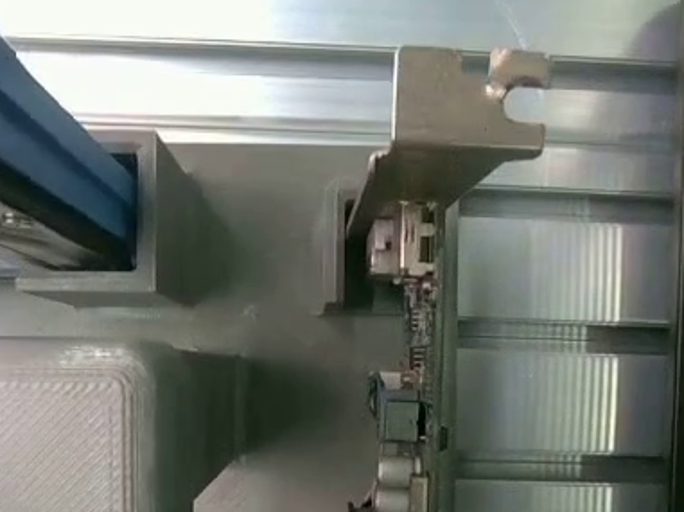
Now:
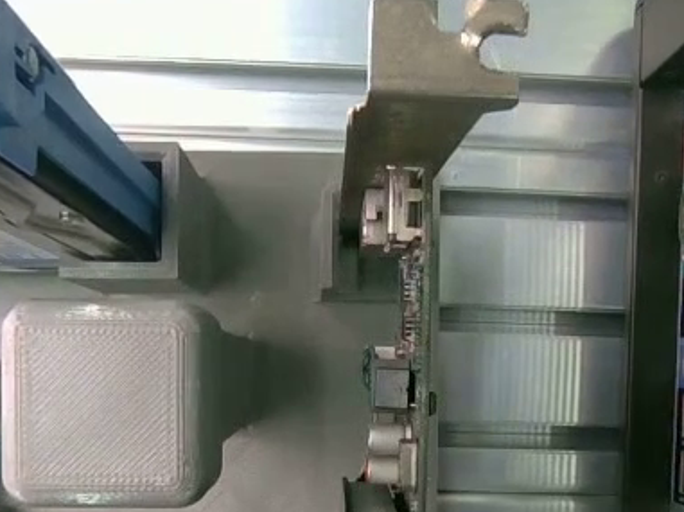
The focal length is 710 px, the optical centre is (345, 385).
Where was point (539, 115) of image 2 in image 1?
[568, 103]
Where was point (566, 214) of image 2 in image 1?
[599, 216]
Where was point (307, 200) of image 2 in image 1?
[309, 199]
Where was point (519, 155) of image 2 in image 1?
[548, 149]
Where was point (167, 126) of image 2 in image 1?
[148, 115]
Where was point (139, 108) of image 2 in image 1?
[119, 95]
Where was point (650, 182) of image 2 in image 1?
out of view
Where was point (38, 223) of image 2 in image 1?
out of view
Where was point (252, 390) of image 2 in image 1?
[244, 416]
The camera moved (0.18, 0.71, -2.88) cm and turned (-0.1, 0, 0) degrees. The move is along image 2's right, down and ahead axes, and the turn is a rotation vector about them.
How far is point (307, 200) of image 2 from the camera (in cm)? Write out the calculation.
In image 1: (309, 199)
Lens distortion: small
With the camera's turn undone = (309, 199) rotated by (0.1, 0, 0) degrees = (309, 198)
Parallax in x = 309 - 307 = 2 px, too small to triangulate
Estimated depth ≈ 23.5 cm
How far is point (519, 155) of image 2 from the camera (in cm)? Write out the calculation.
In image 1: (548, 149)
Lens distortion: small
With the camera's turn undone = (548, 149) rotated by (0.1, 0, 0) degrees = (548, 148)
Parallax in x = 548 - 519 = 29 px
Pixels from centre = 548 - 345 = 203 px
Depth = (focal length * move right - pixels from centre * move ahead) / parallax = (710 * 0.18 - 203 * (-2.88)) / 29 = (127.8 - (-584.64)) / 29 = 712.44 / 29 = 24.6 cm
